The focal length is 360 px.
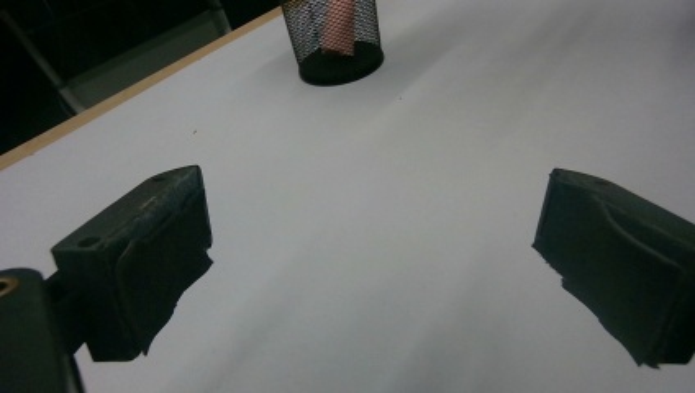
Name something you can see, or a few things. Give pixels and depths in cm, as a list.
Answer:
- cup (331, 38): 30.4 cm

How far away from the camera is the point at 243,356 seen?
15.6 cm

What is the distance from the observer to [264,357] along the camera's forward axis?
153mm

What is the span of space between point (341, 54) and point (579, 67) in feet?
0.630

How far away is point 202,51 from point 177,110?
164mm

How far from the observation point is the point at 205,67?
1.366ft

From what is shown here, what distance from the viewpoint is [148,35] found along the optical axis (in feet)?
5.155

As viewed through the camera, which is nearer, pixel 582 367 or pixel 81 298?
pixel 81 298

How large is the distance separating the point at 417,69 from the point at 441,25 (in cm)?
9.4

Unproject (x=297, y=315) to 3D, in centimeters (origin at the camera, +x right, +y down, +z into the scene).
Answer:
(-2.2, 5.6, 16.5)

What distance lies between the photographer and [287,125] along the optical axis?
287 mm

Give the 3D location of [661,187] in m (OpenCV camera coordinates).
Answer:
(0.159, -0.004, 0.177)

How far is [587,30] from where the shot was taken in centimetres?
30.4

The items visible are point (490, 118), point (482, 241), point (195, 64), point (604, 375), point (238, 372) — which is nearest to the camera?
point (604, 375)

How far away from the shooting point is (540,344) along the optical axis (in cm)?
13.6

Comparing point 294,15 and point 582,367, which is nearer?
point 582,367

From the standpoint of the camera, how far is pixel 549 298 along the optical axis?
5.81 inches

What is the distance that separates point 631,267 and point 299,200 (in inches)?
6.97
